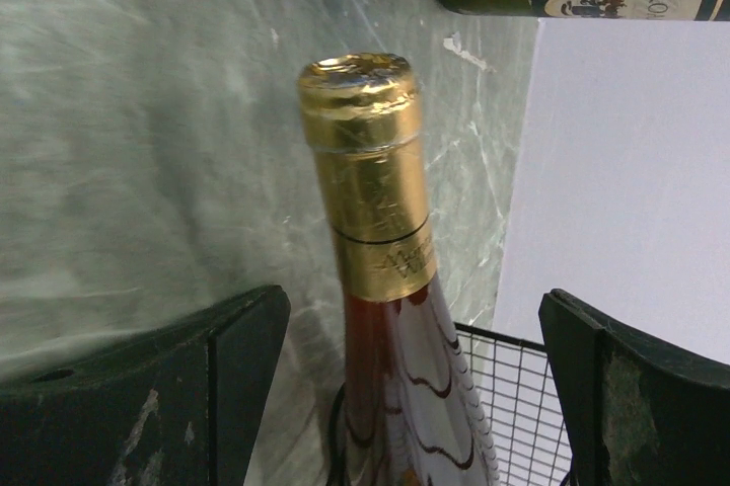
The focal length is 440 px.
1. If an ultrasonic sensor beside the lens pinged both, which echo would return last: the gold foil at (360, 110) or the bottle at (420, 437)?
the bottle
2. In the OpenGL convention, where the camera looks down the negative z axis, which object has the more negative z value, the bottle at (420, 437) or the gold foil?
the bottle
